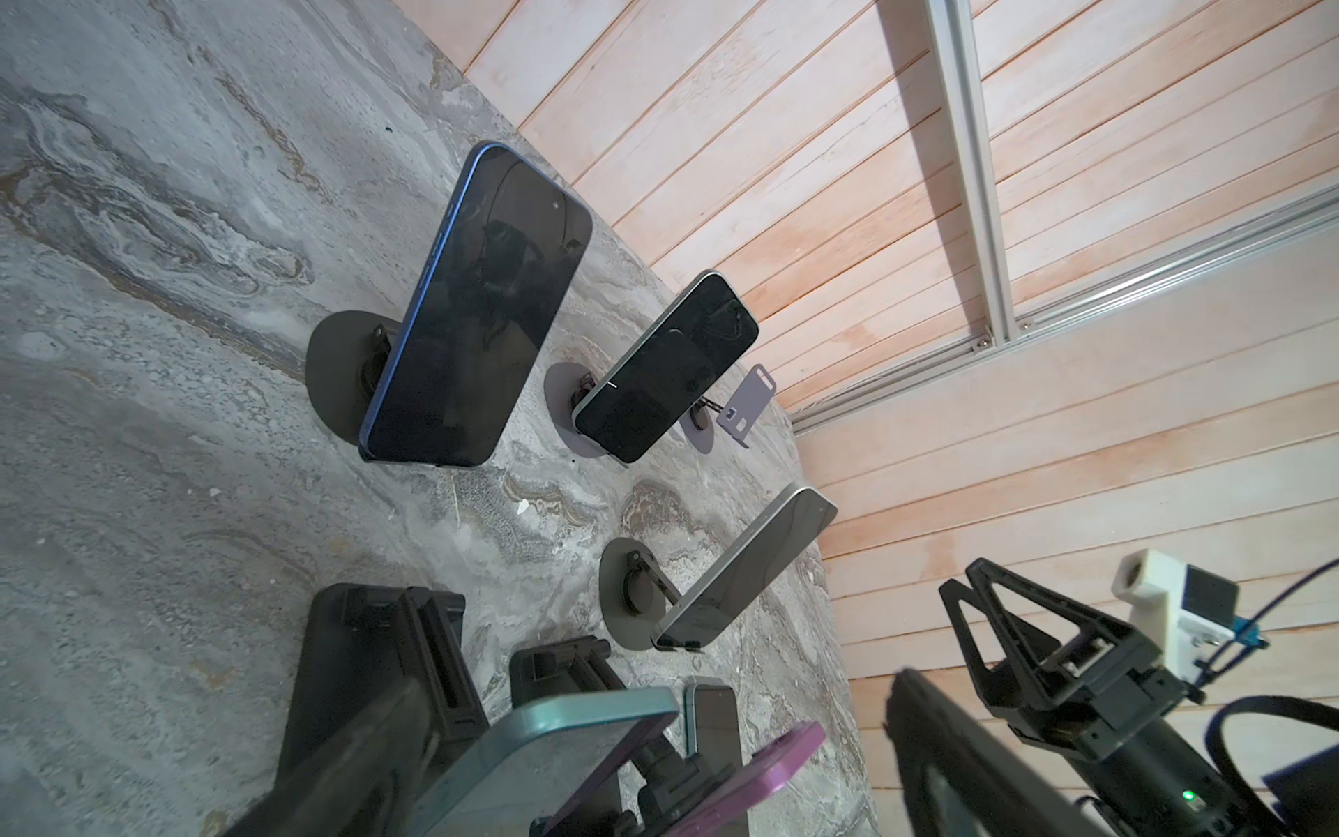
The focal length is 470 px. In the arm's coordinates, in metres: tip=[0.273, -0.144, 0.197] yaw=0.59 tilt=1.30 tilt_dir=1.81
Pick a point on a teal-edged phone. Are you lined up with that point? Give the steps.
Teal-edged phone: at (551, 738)
Spot straight below the gripper: (536, 714)
Offset right in the image ≈ 0.007 m
Offset up in the image ≈ -0.004 m
Image right, in the arm's axes = (cos(yaw), sin(yaw)) = (cos(0.59), sin(0.59)) = (0.831, 0.556)
Image up, in the arm's axes = (-sin(yaw), cos(yaw)) = (-0.556, 0.831)
Move = offset right * image right + offset up * image up = 0.007 * (0.831, 0.556) + (-0.004) * (-0.556, 0.831) = (0.008, 0.001) m
Target = tip + move = (0.273, -0.144) + (0.008, 0.001) = (0.281, -0.143) m
Distance to move = sqrt(0.008^2 + 0.001^2) = 0.008 m
Lined up (within 0.02 m)? 0.008 < 0.02, so yes
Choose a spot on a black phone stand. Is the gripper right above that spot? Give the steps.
Black phone stand: at (406, 653)
Spot straight below the gripper: (536, 714)
Offset right in the image ≈ 0.012 m, after correcting for the viewing angle (in raw pixels, the point is left of the landing spot)
Offset up in the image ≈ 0.032 m
Image right, in the arm's axes = (cos(yaw), sin(yaw)) = (cos(0.59), sin(0.59)) = (0.831, 0.556)
Image up, in the arm's axes = (-sin(yaw), cos(yaw)) = (-0.556, 0.831)
Move = offset right * image right + offset up * image up = 0.012 * (0.831, 0.556) + 0.032 * (-0.556, 0.831) = (-0.008, 0.033) m
Target = tip + move = (0.273, -0.144) + (-0.008, 0.033) = (0.265, -0.111) m
Distance to move = sqrt((-0.008)^2 + 0.033^2) = 0.034 m
Lined up (within 0.02 m)? 0.034 >= 0.02, so no
